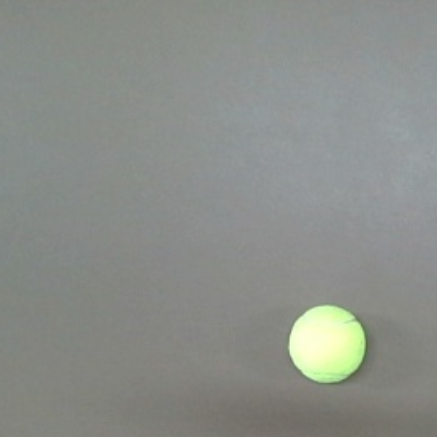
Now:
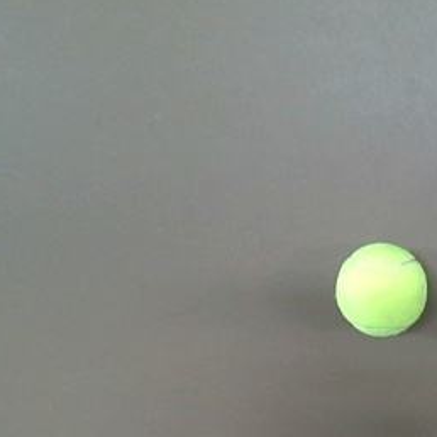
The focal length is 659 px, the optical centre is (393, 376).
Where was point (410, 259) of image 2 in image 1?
[352, 319]
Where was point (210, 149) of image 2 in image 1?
[187, 223]
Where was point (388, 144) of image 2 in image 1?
[337, 227]
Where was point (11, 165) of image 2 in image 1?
[8, 226]
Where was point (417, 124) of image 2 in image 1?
[361, 212]
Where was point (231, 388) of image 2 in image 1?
[189, 428]
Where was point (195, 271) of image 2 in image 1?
[165, 324]
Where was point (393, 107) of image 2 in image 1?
[342, 198]
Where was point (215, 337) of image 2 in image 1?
[179, 382]
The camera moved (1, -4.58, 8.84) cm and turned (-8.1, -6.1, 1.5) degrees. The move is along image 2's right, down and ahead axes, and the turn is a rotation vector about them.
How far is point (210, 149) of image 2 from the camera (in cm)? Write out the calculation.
Same point in image 1: (187, 223)
Lens distortion: small
Corrected for the turn = (187, 223) rotated by (8.1, 6.1, -1.5) degrees = (250, 131)
Disparity in x = 250 - 210 = 40 px
Pixels from centre = 250 - 393 = -143 px
Depth = (focal length · move right - pixels from centre · move ahead) / disparity = (659 · 1 - (-143) · 8.84) / 40 = (659 - (-1264.12)) / 40 = 1923.12 / 40 = 48.1 cm
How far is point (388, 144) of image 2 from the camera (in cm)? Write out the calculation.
Same point in image 1: (337, 227)
Lens distortion: small
Corrected for the turn = (337, 227) rotated by (8.1, 6.1, -1.5) degrees = (401, 127)
Disparity in y = 127 - 144 = -17 px
Pixels from centre = 127 - 376 = -249 px
Depth = (focal length · move down - pixels from centre · move ahead) / disparity = (659 · (-4.58) - (-249) · 8.84) / (-17) = (-3018.22 - (-2201.16)) / (-17) = -817.06 / (-17) = 48.1 cm
